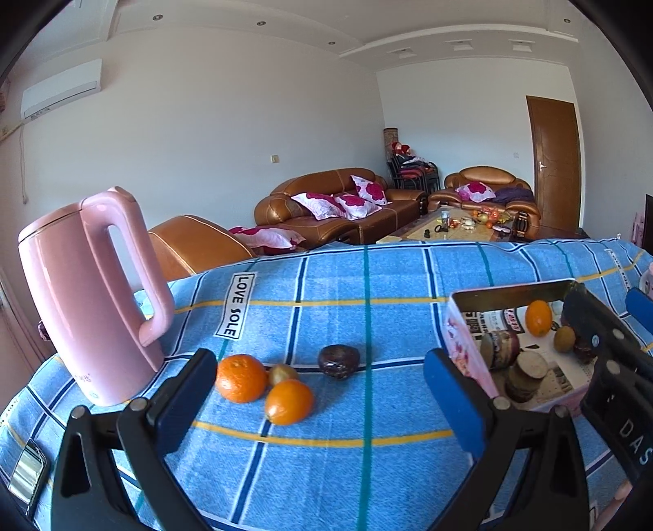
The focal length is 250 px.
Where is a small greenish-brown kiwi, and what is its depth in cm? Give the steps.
Location: (283, 373)
Edges: (268, 378), (294, 369)
Size in pixels = √((294 - 268)² + (378 - 369)²) = 28 px
Physical size ≈ 2.3 cm
Depth = focal length × physical size / size in pixels = 250 × 2.3 / 28 = 20.5 cm
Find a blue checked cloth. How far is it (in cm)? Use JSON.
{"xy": [367, 482], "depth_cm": 11.8}
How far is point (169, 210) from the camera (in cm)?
179.6
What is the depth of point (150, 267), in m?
0.199
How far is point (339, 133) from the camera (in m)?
3.035
